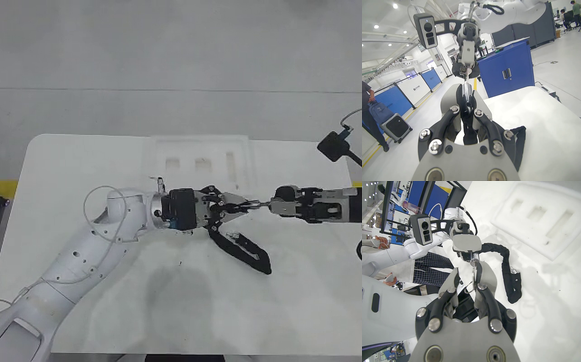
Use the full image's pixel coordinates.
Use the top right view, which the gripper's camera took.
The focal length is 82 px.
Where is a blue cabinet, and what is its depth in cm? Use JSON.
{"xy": [507, 65], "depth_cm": 97.4}
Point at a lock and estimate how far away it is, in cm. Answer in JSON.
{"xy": [467, 91], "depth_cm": 13.1}
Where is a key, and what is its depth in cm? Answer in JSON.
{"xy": [466, 70], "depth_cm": 15.3}
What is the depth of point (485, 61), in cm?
97.4
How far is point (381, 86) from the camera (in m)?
4.511
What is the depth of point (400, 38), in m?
4.728
